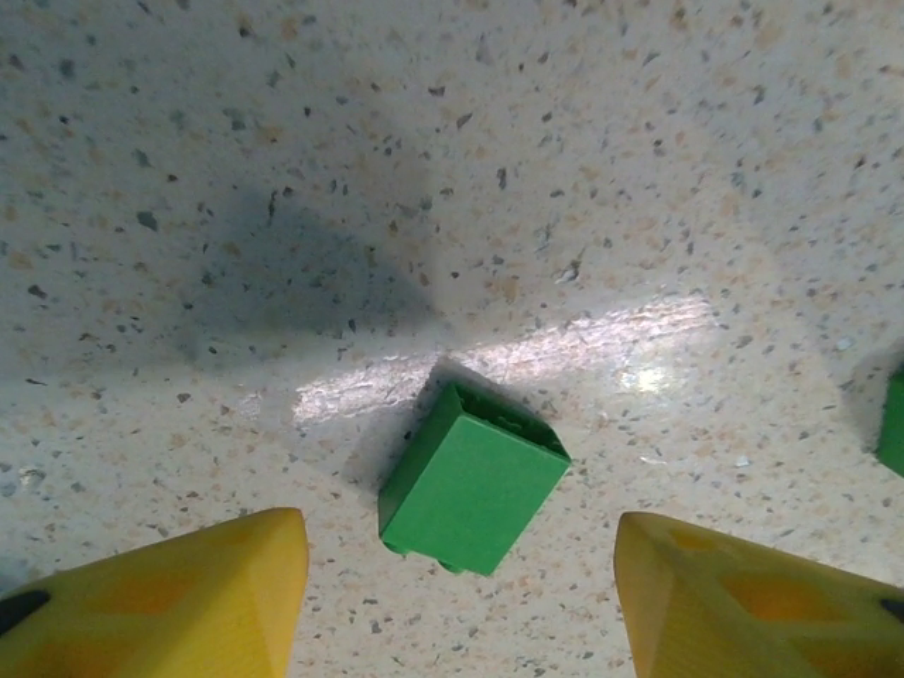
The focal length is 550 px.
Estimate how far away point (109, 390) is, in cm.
12.1
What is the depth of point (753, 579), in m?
0.068
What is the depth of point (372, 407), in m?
0.132
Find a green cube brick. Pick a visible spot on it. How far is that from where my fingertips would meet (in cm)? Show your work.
Where the fingertips would meet: pixel (459, 540), depth ≈ 9.3 cm
Green cube brick: pixel (482, 465), depth ≈ 12.4 cm
Forward = object depth − fingertip depth = 12.4 − 9.3 = 3.1 cm
Right of the fingertips ≈ 0.6 cm
Down from the fingertips ≈ -0.6 cm
Distance = √(forward² + right² + down²) = √(3.1² + 0.6² + (-0.6)²) = 3.2 cm
